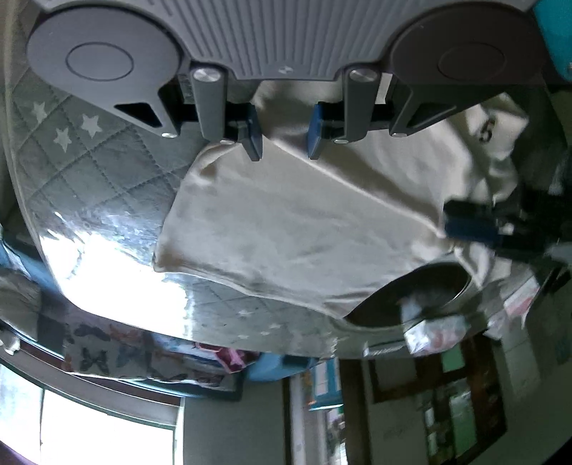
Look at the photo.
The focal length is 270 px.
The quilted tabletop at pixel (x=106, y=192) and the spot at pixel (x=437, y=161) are 28.4 centimeters apart.
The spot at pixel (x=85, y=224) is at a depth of 23.3 centimeters.
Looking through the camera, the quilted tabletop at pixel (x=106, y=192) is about 20.5 centimeters away.
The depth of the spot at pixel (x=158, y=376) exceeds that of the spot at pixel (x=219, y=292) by 96.6 centimeters.
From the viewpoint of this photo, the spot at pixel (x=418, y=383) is 181.9 centimeters away.
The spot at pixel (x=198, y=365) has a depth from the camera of 140.7 centimeters.
